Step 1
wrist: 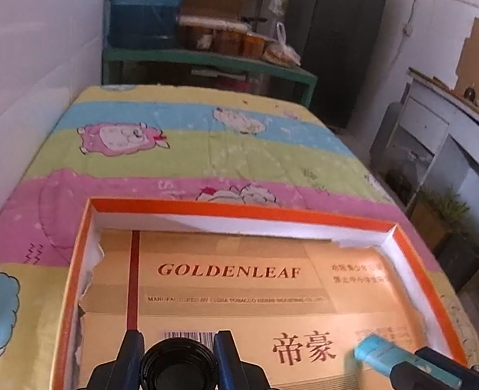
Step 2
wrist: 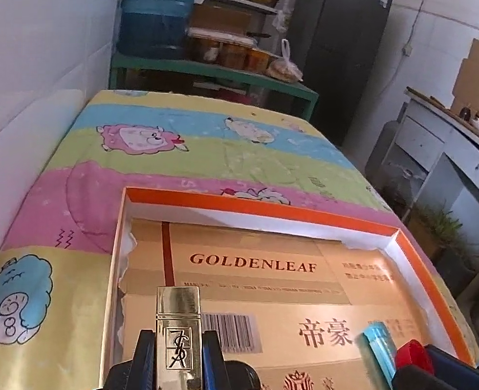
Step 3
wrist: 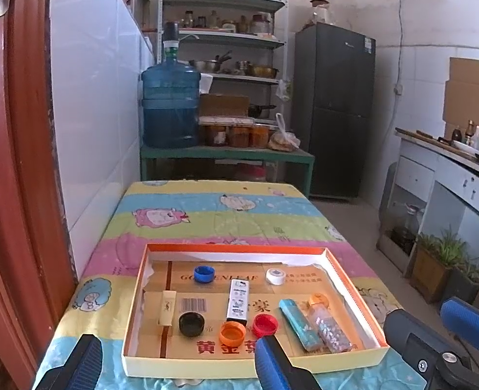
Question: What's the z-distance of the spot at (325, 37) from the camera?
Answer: I'd say 207.2 centimeters.

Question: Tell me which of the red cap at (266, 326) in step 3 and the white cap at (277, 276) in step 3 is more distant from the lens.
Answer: The white cap is further away.

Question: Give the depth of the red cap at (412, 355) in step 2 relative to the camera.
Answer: The depth is 13.0 centimeters.

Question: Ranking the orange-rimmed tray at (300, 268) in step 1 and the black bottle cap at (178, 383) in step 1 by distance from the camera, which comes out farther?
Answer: The orange-rimmed tray is the farther one.

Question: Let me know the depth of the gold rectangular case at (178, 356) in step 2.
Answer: It's 10.0 centimeters away.

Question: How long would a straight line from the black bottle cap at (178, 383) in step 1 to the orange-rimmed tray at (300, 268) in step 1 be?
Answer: Close to 16.8 centimeters.

